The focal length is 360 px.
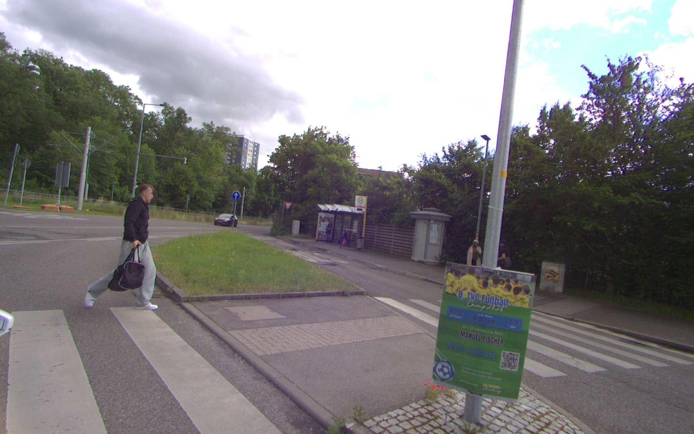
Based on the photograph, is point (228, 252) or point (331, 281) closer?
point (331, 281)

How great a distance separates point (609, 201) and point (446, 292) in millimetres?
6524

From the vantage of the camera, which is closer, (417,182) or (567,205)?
(567,205)

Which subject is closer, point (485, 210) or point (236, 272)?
point (236, 272)

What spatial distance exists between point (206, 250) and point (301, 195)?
84.5 feet

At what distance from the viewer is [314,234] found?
32.0 meters

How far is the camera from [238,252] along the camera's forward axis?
39.1ft

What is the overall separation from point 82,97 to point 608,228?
7110cm

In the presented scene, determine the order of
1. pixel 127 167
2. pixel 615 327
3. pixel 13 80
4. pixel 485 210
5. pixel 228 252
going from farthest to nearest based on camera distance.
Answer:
1. pixel 127 167
2. pixel 13 80
3. pixel 485 210
4. pixel 228 252
5. pixel 615 327

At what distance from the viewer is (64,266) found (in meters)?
7.31

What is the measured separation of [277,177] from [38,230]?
26.9 metres

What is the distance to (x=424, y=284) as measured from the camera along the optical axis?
12.4 metres

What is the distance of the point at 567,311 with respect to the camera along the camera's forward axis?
10643mm

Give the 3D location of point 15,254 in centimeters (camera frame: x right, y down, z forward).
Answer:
(-737, 58, 788)

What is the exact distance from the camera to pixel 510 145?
2878 millimetres

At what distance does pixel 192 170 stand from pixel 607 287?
242ft

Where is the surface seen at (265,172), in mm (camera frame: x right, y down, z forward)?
(-8895, -5580, 38323)

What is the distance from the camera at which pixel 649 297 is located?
14194 millimetres

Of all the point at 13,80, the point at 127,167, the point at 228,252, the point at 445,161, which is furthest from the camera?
the point at 127,167

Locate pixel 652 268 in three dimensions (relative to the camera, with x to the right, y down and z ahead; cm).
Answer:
(1157, 154, 1358)

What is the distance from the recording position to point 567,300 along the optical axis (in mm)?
12544

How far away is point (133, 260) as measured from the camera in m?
5.07

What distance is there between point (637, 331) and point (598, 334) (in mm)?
1695
